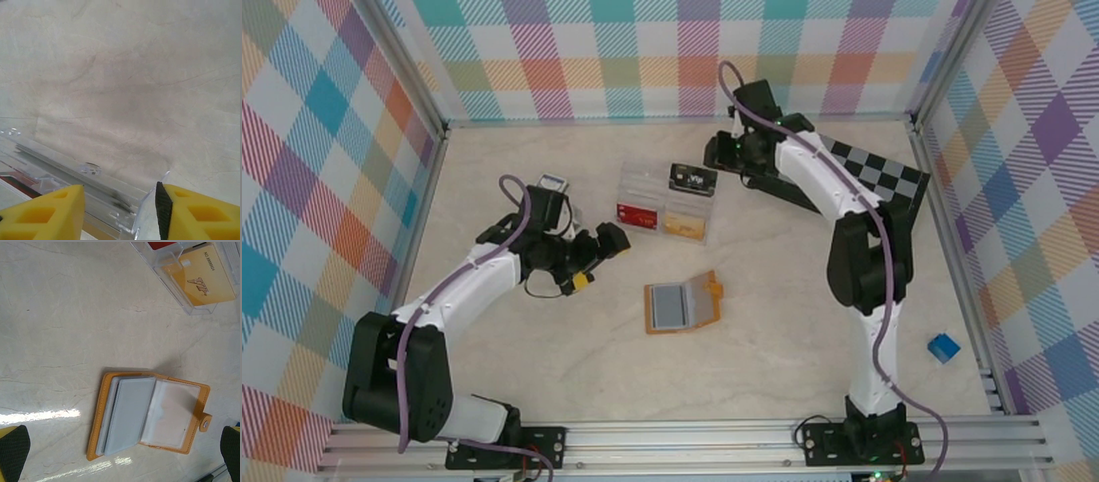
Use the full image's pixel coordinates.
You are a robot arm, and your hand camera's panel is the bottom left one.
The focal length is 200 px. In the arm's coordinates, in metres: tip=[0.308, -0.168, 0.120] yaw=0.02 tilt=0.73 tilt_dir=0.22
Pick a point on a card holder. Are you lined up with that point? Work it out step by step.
Card holder: at (149, 416)
Spot straight below the gripper: (43, 375)
Error right in the picture ≈ 0.123 m
Error up in the picture ≈ -0.089 m
Picture right, in the arm's axes = (cos(yaw), sin(yaw)) = (cos(0.02), sin(0.02)) = (1.000, 0.020)
Picture up, in the arm's axes = (-sin(yaw), cos(yaw)) = (-0.020, 1.000)
Move = error right * picture right + error up * picture up = 0.123 * (1.000, 0.020) + (-0.089) * (-0.020, 1.000) = (0.125, -0.087) m
Target = tip + move = (0.308, -0.168) + (0.125, -0.087) = (0.433, -0.255) m
Length of the move = sqrt(0.125^2 + (-0.087)^2) = 0.152 m
Lined up (within 0.02 m)? 0.152 >= 0.02, so no
